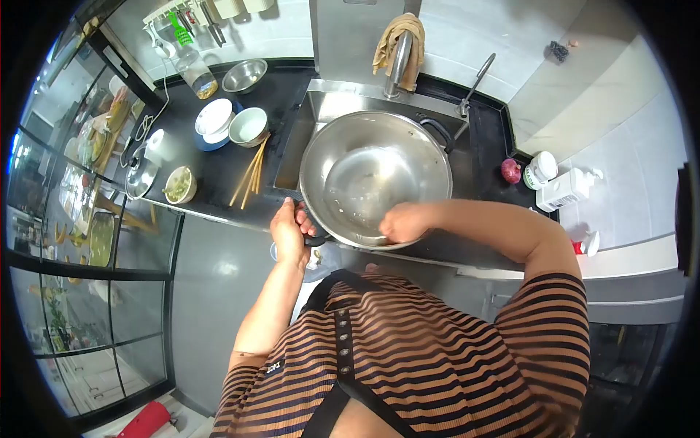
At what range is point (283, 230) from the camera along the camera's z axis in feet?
1.047

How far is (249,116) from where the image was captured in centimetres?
55.7

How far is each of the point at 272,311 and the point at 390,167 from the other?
37.7cm

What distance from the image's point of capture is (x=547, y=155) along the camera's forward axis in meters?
0.456

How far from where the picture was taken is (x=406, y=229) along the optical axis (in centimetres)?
33.6

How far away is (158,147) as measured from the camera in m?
0.523

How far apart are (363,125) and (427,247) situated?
0.337 meters

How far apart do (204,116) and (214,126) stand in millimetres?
71

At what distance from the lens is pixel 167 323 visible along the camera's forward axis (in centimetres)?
110.2

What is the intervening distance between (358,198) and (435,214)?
0.218 meters

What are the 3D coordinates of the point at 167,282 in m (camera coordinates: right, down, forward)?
(-1.288, 0.439, 1.151)

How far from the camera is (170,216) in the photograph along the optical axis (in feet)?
3.948

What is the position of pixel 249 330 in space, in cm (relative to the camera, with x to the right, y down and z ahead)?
(-15.9, 17.2, 29.7)

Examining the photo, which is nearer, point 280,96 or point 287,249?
point 287,249

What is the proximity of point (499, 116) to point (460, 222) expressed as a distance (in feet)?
2.185

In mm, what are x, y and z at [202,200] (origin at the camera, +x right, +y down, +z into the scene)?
(-449, -59, 577)

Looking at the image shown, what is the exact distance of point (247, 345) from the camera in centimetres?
29.1

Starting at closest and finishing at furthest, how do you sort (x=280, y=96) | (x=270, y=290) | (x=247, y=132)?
1. (x=270, y=290)
2. (x=247, y=132)
3. (x=280, y=96)

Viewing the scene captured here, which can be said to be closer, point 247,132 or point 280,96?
point 247,132

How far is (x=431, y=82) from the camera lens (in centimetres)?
63.1

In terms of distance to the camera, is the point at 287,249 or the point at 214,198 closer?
the point at 287,249

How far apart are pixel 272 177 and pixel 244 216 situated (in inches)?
5.11

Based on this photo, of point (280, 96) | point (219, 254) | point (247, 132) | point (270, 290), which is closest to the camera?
point (270, 290)
